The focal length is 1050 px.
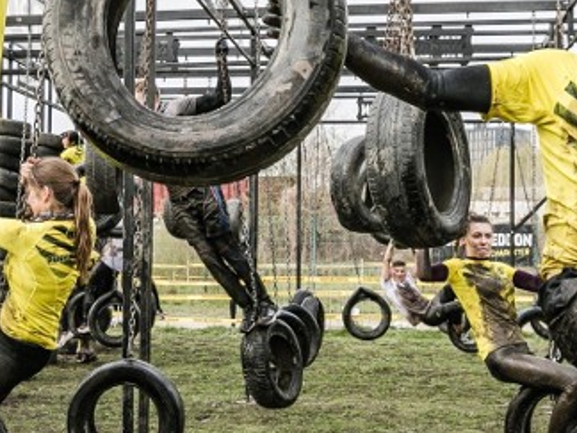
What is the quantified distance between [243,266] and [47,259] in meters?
3.85

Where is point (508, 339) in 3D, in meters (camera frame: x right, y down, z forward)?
(1.29, 0.72, 6.23)

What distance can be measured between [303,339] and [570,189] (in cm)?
614

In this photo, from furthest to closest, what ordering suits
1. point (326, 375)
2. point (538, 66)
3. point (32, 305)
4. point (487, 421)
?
1. point (326, 375)
2. point (487, 421)
3. point (32, 305)
4. point (538, 66)

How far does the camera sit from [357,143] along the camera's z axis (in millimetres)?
7367

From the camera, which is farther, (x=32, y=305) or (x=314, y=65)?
(x=32, y=305)

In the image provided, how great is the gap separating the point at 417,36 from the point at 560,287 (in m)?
11.7

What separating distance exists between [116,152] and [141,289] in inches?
141

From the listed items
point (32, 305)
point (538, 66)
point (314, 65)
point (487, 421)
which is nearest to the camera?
point (314, 65)

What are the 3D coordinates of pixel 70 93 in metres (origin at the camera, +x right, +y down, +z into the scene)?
(-0.63, -0.35, 3.00)

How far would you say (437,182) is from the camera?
4682mm

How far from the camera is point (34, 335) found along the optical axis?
16.4ft

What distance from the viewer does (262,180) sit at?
23792 millimetres

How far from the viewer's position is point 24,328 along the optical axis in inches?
197

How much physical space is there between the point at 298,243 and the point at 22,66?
212 inches

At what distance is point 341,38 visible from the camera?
2921 mm

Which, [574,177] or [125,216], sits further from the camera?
[125,216]

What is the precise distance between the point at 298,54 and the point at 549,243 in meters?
1.15

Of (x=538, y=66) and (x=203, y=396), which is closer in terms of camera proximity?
(x=538, y=66)

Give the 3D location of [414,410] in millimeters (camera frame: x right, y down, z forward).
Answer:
(1237, 1922, 10414)

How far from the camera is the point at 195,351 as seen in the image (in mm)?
15217

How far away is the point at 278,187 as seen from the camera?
20.6 metres

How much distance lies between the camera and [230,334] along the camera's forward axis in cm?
1798
